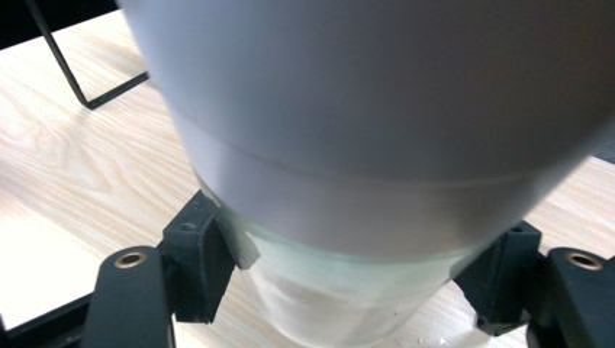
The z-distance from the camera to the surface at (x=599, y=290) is 2 in.
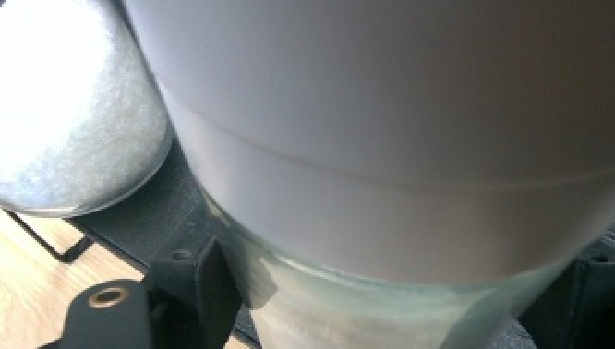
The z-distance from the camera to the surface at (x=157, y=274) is 3 in.
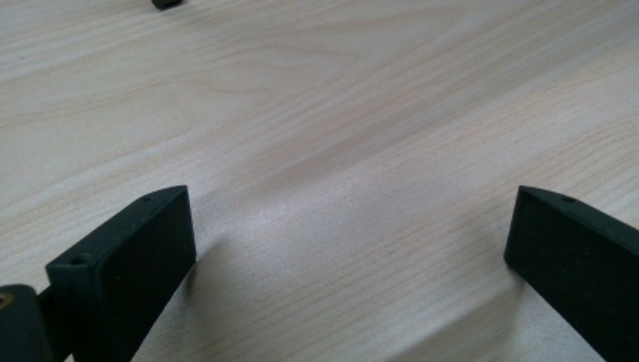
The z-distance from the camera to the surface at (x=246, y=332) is 5 in.
